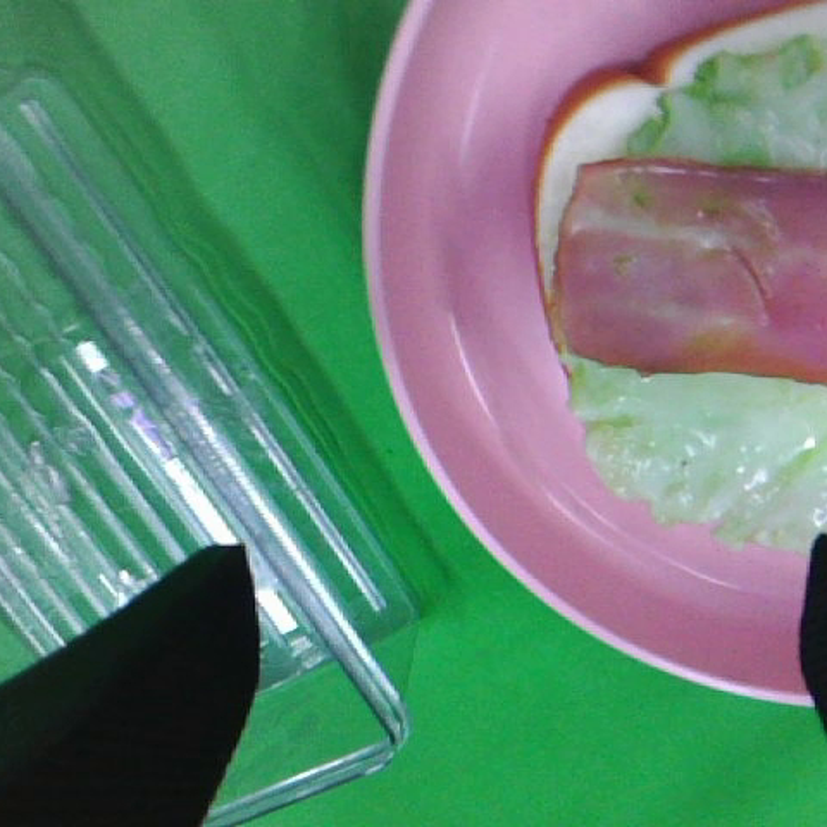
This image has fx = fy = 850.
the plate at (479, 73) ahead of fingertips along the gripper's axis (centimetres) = 9
